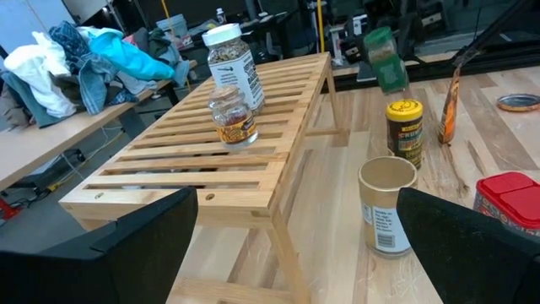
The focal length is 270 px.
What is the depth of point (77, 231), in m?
1.735
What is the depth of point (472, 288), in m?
0.072
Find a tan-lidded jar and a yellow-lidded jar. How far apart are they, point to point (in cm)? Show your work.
Tan-lidded jar: pixel (386, 173), depth ≈ 31.7 cm
Yellow-lidded jar: pixel (403, 110), depth ≈ 39.6 cm
Difference in the image plane ≈ 10.5 cm
Depth difference = 39.6 − 31.7 = 7.9 cm
Total distance = √(difference in the image plane² + depth difference²) = √(10.5² + 7.9²) = 13.1 cm
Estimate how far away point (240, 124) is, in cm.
28.4
